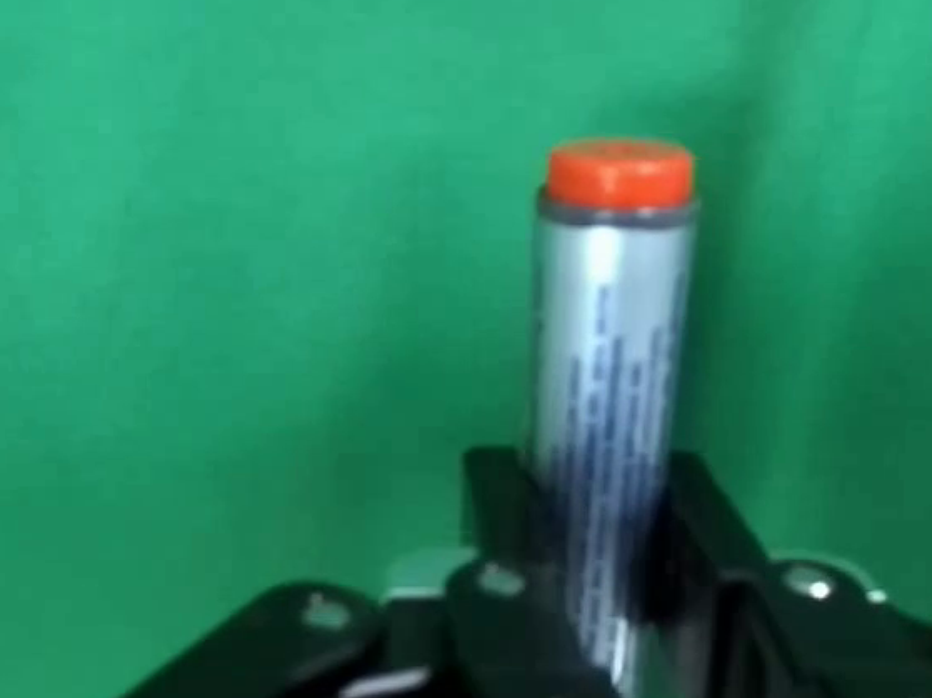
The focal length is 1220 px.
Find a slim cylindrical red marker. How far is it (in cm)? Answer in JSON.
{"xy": [611, 352], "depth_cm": 14.8}
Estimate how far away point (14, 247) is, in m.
0.189
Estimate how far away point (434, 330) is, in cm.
19.5
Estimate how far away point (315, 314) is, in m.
0.193
